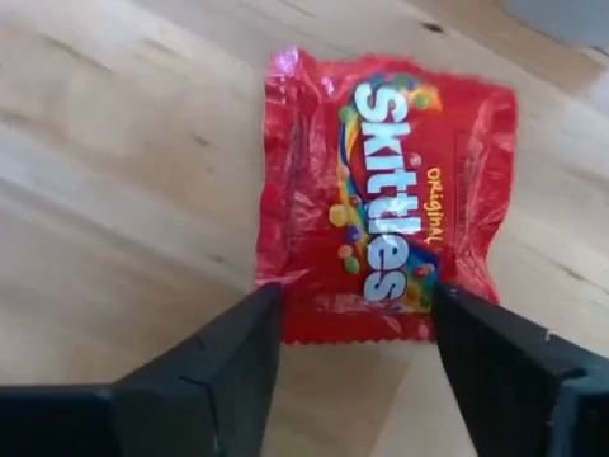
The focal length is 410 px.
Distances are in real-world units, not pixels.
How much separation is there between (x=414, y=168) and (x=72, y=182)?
0.089 metres

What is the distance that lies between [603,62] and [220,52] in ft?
0.415

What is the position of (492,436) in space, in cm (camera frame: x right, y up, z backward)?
(3.5, -3.9, -7.5)

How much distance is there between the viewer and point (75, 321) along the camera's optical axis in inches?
4.21

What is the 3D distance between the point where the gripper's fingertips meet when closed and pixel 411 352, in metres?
0.024

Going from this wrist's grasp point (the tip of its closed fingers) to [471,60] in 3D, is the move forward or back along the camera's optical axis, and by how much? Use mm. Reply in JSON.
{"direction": "forward", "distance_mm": 19}

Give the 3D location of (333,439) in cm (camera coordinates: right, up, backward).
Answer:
(0.8, -5.7, -11.1)

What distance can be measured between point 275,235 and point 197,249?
0.024m

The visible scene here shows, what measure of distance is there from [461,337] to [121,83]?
10.8cm

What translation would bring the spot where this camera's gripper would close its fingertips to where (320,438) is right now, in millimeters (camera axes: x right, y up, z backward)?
(-12, -38, -2)

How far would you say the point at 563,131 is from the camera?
0.424 feet

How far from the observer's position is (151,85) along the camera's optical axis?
116 mm

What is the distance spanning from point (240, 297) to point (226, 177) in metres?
0.033

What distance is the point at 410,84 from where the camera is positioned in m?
0.104

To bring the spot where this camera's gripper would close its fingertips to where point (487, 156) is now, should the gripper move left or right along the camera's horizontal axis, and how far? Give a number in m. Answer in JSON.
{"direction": "right", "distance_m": 0.032}

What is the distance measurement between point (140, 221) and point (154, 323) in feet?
0.088

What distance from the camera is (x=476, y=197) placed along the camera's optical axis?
0.105 m

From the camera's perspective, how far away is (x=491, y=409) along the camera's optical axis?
75 millimetres

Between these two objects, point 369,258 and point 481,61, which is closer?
point 369,258

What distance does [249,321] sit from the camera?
0.263ft

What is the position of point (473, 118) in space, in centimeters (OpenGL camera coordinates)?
(4.4, 2.9, -10.5)

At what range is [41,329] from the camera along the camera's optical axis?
4.17 inches

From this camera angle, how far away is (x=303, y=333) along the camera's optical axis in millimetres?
101

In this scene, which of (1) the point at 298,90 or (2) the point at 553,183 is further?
(2) the point at 553,183
